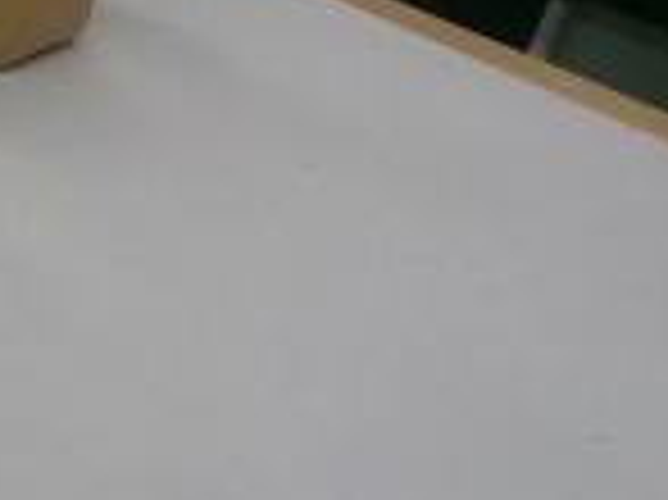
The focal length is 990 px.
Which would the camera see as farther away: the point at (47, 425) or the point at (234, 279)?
point at (234, 279)

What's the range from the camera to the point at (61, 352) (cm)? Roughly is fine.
21

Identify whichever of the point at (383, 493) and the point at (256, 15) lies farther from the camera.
point at (256, 15)

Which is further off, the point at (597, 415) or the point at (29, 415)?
point at (597, 415)

